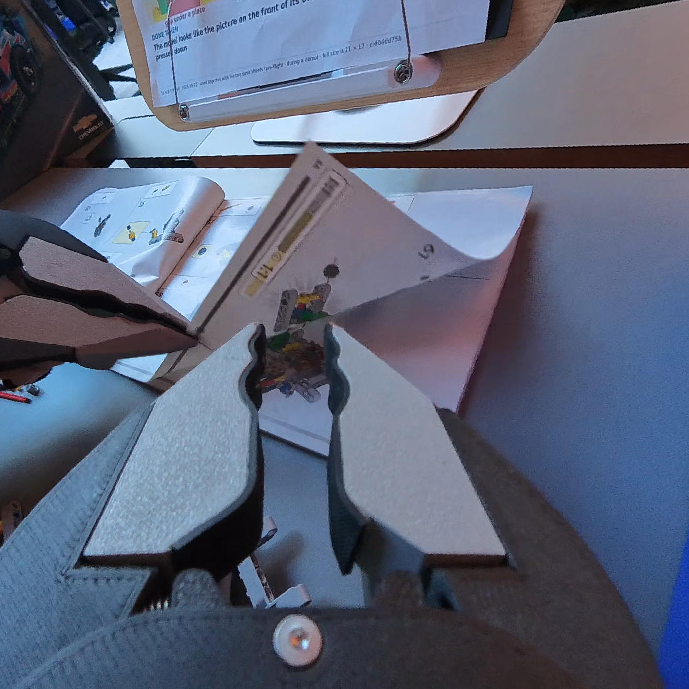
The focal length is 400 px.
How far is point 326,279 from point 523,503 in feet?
0.48

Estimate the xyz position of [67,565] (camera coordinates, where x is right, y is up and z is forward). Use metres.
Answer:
(-0.043, -0.034, 0.055)

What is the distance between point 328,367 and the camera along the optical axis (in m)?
0.13

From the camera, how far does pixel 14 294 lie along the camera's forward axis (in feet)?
0.65

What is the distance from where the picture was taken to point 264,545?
189 mm

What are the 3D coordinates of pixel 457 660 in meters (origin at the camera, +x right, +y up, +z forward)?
(0.013, -0.038, 0.048)

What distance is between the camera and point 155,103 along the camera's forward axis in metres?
0.35

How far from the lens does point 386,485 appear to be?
7.5 centimetres

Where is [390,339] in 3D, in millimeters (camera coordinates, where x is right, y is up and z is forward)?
(24, 2, 234)

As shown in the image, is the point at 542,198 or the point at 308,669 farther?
the point at 542,198

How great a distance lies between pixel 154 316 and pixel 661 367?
24.4cm

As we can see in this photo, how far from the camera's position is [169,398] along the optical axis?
0.302ft

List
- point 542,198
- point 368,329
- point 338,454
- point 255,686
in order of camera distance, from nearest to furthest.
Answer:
point 255,686, point 338,454, point 368,329, point 542,198

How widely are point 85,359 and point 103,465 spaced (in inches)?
5.80

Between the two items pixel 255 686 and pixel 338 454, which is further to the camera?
pixel 338 454

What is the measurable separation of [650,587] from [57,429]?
1.152 ft

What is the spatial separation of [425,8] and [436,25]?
1.1cm

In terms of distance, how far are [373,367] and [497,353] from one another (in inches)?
4.89

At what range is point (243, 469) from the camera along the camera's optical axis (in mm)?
75

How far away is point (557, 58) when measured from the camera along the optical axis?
0.34 m

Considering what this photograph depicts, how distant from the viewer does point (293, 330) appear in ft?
0.75

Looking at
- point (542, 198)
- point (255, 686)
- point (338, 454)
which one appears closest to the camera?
point (255, 686)

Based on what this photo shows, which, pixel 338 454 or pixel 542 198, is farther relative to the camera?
pixel 542 198
